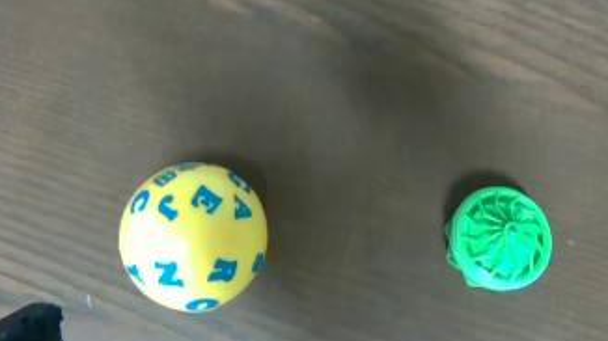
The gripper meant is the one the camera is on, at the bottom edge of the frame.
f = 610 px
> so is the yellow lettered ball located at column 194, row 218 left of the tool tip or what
Yes
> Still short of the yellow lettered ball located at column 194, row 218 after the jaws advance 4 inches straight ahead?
Yes
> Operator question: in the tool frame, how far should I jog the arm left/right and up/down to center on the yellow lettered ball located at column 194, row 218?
Left by 2.4 inches / down by 2.9 inches
